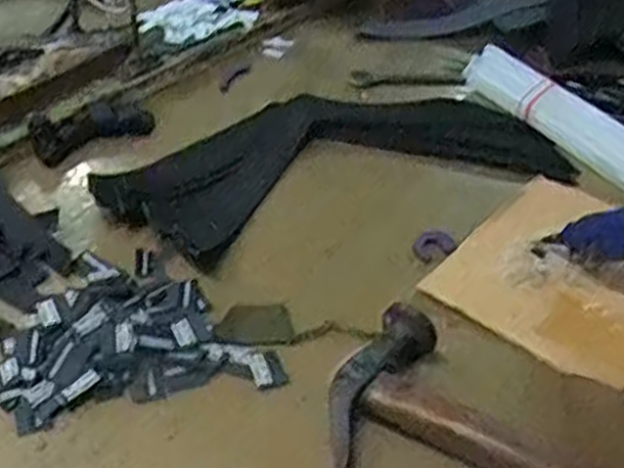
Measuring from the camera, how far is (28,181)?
1.925 feet

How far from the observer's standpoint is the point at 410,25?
0.926 m

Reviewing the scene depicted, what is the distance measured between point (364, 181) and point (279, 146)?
0.257 ft

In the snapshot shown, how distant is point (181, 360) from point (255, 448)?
0.222ft

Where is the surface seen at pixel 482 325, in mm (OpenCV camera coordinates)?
(102, 55, 506)

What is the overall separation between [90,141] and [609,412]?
1.350 feet

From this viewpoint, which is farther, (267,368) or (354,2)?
(354,2)

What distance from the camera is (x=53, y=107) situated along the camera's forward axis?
2.096 feet

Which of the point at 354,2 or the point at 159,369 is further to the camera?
the point at 354,2

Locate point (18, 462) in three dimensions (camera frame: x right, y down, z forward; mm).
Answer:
(-147, 115, 404)

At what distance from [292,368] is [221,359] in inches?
1.59

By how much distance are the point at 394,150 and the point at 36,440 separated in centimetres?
36.1

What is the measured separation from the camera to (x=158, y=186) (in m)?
0.571

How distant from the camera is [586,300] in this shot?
0.523m

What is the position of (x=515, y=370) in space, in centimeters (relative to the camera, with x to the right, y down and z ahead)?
(11.7, 7.9, 48.9)

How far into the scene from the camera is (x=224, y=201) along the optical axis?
1.901 feet

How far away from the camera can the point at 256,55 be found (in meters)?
0.775

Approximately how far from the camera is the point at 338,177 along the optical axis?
0.605m

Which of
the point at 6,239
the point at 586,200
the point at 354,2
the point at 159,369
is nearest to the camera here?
the point at 159,369

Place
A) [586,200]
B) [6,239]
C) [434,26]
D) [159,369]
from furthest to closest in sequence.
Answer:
[434,26], [586,200], [6,239], [159,369]

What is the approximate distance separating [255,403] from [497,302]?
16.6 cm

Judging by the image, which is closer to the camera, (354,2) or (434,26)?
(434,26)

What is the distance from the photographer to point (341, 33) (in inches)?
32.36
